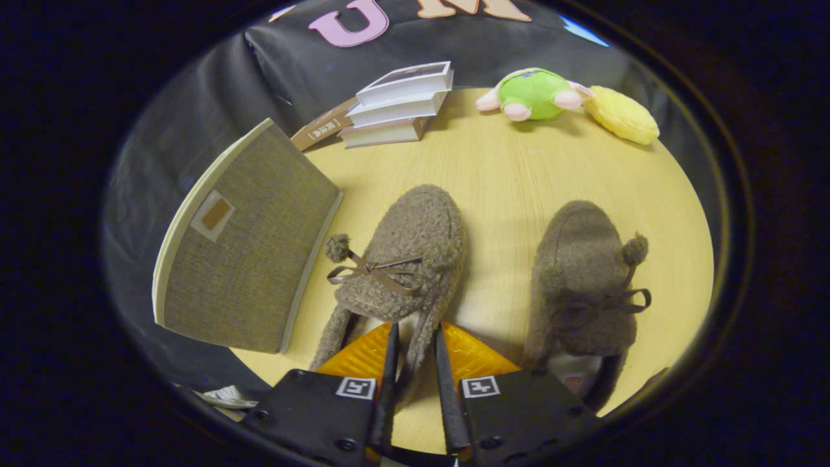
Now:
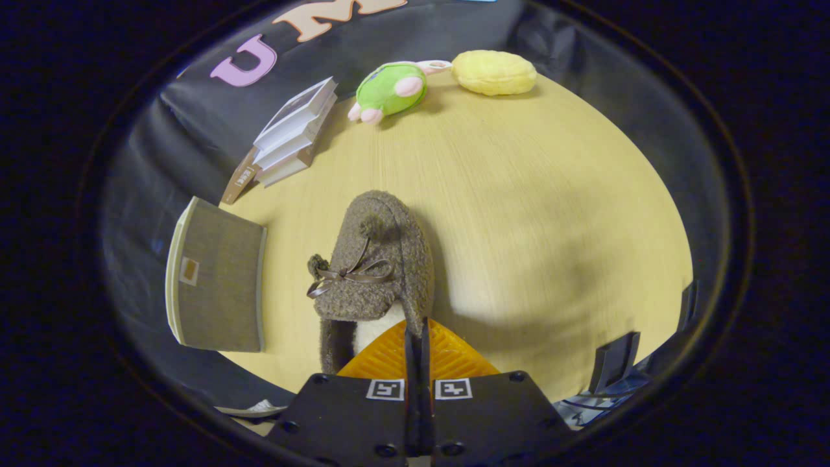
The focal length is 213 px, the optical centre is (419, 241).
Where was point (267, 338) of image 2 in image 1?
[294, 340]
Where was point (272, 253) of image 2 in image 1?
[341, 230]
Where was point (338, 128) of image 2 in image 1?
[458, 112]
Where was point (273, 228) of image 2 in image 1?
[352, 197]
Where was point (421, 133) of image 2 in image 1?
[566, 149]
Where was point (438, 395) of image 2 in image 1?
on the gripper
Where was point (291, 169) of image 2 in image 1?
[394, 136]
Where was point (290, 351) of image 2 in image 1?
hidden
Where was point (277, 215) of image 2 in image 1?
[362, 183]
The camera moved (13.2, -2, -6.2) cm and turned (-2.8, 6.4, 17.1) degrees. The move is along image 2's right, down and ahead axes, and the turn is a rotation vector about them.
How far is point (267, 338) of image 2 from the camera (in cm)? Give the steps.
Same point in image 1: (294, 340)
Lens distortion: too large to triangulate
Estimated depth ≈ 26.2 cm
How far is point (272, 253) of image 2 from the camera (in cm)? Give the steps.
Same point in image 1: (341, 230)
Lens distortion: too large to triangulate
Estimated depth ≈ 32.1 cm
